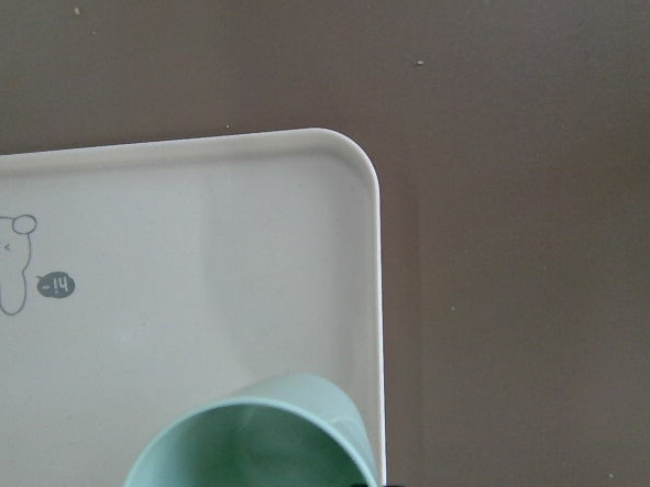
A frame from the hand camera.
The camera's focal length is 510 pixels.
Please tell me the depth of the surface at column 384, row 397 as seen from the camera.
Answer: 256 millimetres
How far are the surface at column 384, row 397 and the surface at column 119, row 102 from each other?
Answer: 225 millimetres
Looking at this photo, is the surface at column 70, row 123 farther from the camera than the surface at column 387, row 63?
Answer: yes
What depth does the camera see the surface at column 303, row 480 at?
Answer: 236 millimetres
Which sits in front relative to the camera, the surface at column 119, row 102 or the surface at column 449, row 472?
Answer: the surface at column 449, row 472
Tell me the distance between the camera and the surface at column 179, row 373.
Answer: 288 millimetres
